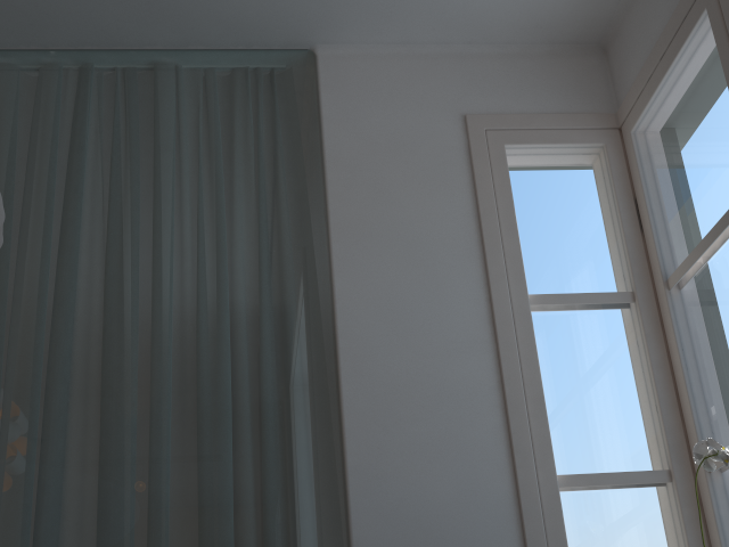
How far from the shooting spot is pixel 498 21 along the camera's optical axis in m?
3.16

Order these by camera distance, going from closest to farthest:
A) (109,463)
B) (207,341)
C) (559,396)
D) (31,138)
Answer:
(109,463)
(207,341)
(31,138)
(559,396)

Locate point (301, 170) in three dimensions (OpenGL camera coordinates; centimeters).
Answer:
(-19, 31, -302)

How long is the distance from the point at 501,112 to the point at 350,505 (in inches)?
52.7

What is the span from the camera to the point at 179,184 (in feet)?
9.69

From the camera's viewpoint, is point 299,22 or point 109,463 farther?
point 299,22

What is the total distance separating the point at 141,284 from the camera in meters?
2.80

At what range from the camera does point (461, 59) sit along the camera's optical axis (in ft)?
10.7

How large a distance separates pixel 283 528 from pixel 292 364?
445 mm

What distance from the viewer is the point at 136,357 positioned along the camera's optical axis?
2.71m

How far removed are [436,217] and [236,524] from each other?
1.07 meters

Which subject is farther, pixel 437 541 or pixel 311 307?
pixel 311 307

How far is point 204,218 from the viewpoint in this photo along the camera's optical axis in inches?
115

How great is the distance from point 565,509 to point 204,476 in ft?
91.8

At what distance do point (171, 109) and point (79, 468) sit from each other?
113cm

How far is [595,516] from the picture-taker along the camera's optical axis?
2910 cm

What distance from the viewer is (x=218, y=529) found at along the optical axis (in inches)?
99.7

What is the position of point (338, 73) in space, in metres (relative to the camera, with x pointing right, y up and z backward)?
(-0.08, 0.63, -3.19)

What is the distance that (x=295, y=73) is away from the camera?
10.4 feet

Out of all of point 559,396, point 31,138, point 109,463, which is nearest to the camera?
point 109,463

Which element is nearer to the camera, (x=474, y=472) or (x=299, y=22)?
(x=474, y=472)

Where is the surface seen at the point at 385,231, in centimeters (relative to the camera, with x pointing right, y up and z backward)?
(6, 12, -295)

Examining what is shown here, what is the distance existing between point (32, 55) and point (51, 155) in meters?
0.37
